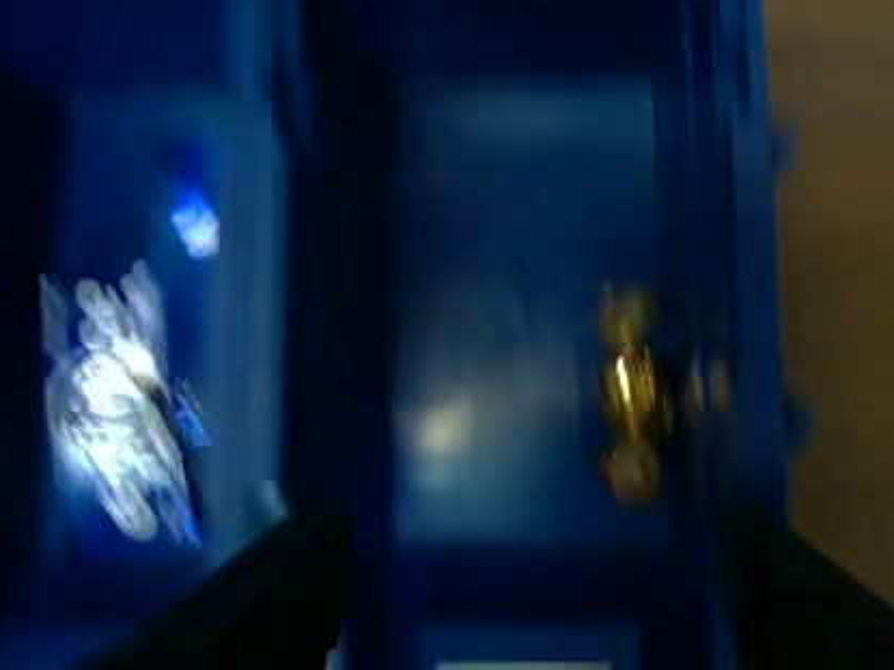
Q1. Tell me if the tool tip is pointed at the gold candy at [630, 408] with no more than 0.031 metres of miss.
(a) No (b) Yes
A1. a

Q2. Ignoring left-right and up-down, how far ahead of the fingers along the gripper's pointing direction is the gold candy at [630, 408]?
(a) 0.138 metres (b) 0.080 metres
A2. b

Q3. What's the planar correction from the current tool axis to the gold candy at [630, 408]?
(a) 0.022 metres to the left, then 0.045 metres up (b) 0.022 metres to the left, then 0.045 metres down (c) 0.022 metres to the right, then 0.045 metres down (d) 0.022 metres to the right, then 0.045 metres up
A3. c

